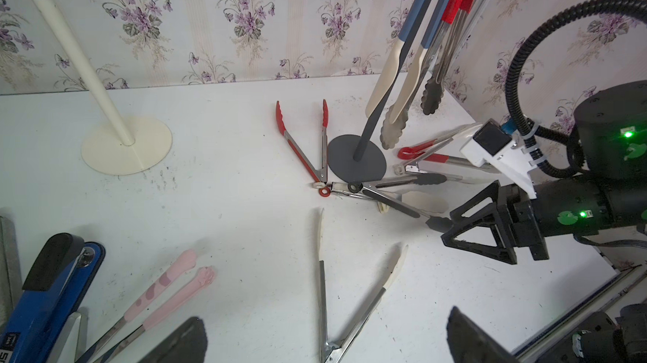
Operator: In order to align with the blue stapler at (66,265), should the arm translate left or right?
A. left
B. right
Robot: A
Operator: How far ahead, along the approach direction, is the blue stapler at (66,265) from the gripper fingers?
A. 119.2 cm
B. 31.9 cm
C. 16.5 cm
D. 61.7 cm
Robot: C
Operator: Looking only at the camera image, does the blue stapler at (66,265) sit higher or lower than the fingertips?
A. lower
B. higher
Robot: B
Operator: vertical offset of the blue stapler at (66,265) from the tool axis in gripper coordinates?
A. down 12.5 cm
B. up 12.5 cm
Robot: A
